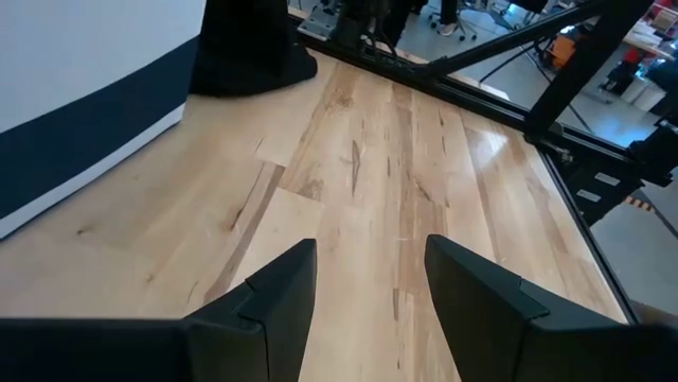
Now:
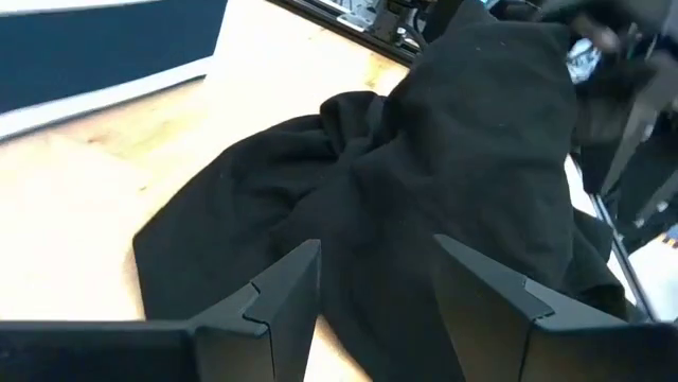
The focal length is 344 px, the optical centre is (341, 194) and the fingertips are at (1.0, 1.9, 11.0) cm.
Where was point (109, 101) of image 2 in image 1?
[91, 177]
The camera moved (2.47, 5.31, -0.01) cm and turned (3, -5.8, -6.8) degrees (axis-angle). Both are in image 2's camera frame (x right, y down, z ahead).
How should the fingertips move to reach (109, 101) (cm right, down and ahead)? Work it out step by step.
Match in image 1: (91, 177)
Lens distortion: small
With the camera's turn undone = (91, 177) rotated by (-3, 5.8, 6.8) degrees = (144, 170)
Shift in y = 170 - 101 = 69 px
Pixels from centre = 170 - 194 = -24 px
Depth = (focal length * move down - pixels from centre * move ahead) / shift = (344 * 5.31 - (-24) * (-0.01)) / 69 = (1826.64 - 0.24) / 69 = 1826.4 / 69 = 26.5 cm
Right of the camera ~ -18.1 cm
Down from the camera ~ -7.3 cm
From the fingertips = (right, down, depth) - fingertips = (-18.1, -7.3, 26.5) - (1.0, 1.9, 11.0) = (-19.1, -9.2, 15.5) cm
Between the fingers? no
